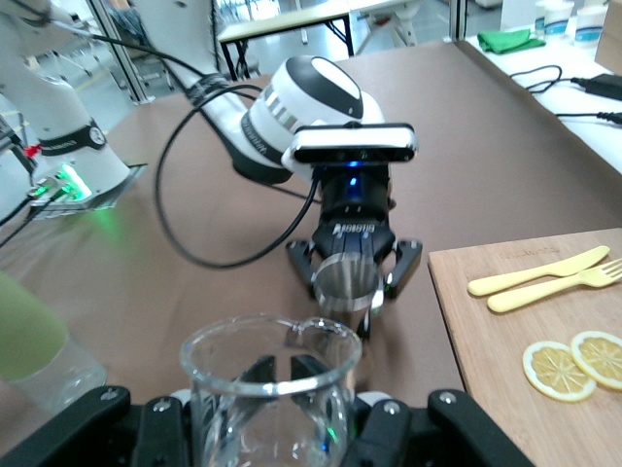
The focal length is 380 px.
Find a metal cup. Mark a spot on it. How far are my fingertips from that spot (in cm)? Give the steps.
Where the fingertips would meet: at (288, 372), depth: about 16.4 cm
Metal cup: at (348, 291), depth: about 28.1 cm
Forward = object depth - fingertip depth = 28.1 - 16.4 = 11.7 cm
Right of the fingertips: about 3.7 cm
Down from the fingertips: about -1.8 cm
Distance = sqrt(forward^2 + right^2 + down^2) = sqrt(11.7^2 + 3.7^2 + (-1.8)^2) = 12.4 cm
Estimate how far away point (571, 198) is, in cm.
54.7
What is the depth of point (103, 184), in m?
0.840
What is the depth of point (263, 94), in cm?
41.4
